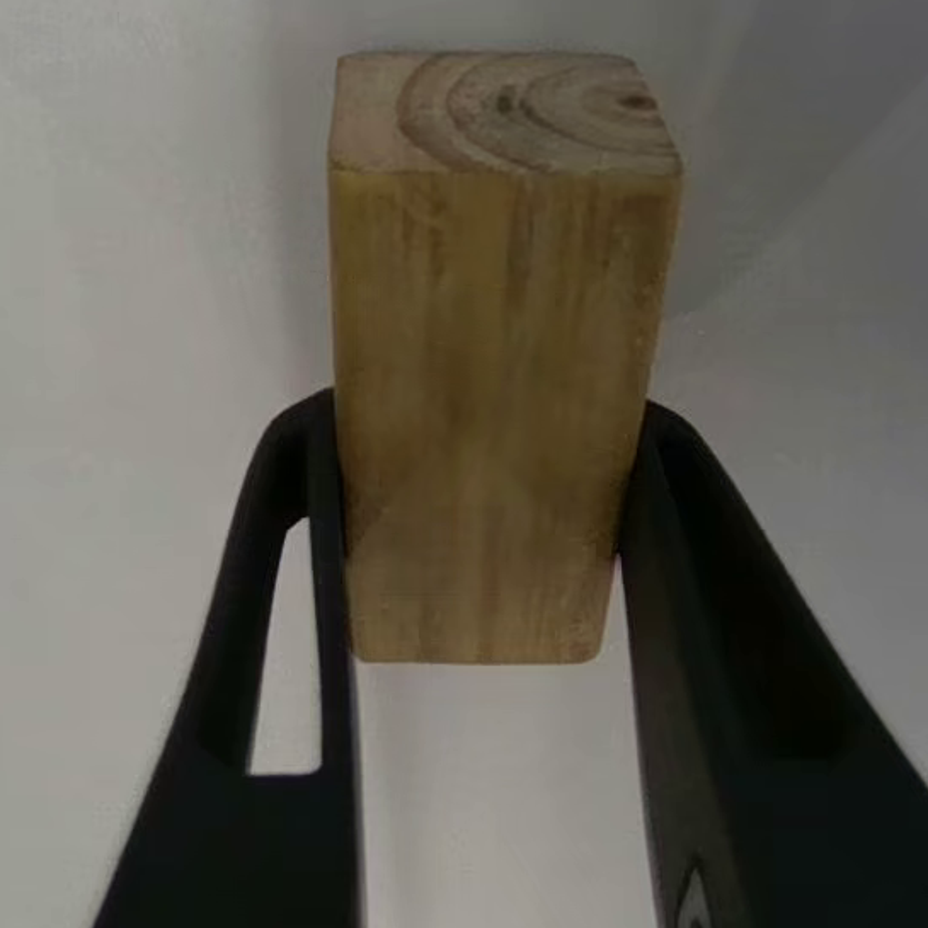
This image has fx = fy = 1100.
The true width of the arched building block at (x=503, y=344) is 2.8 centimeters.
